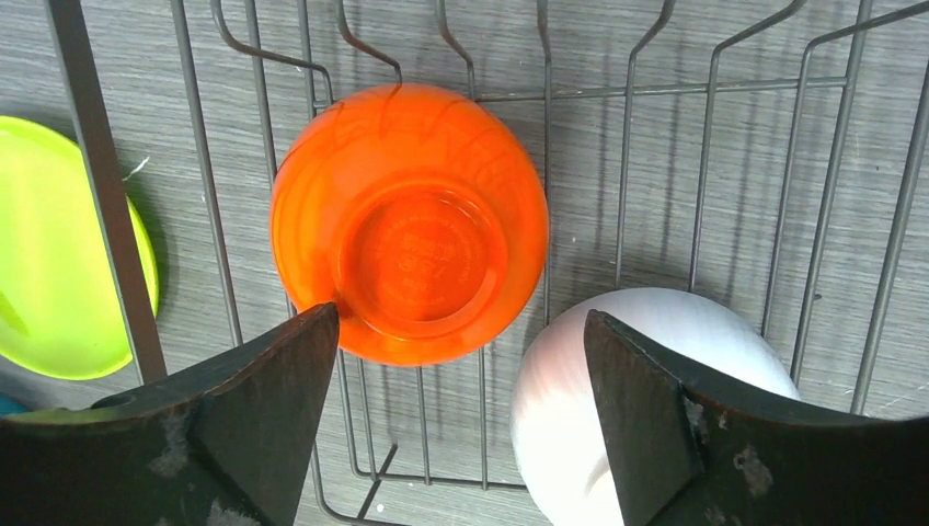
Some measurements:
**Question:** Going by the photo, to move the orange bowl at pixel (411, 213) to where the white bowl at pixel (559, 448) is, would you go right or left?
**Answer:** Right

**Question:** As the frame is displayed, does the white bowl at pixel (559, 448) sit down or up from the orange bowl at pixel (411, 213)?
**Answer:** Down

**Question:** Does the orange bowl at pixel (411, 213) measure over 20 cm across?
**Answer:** No

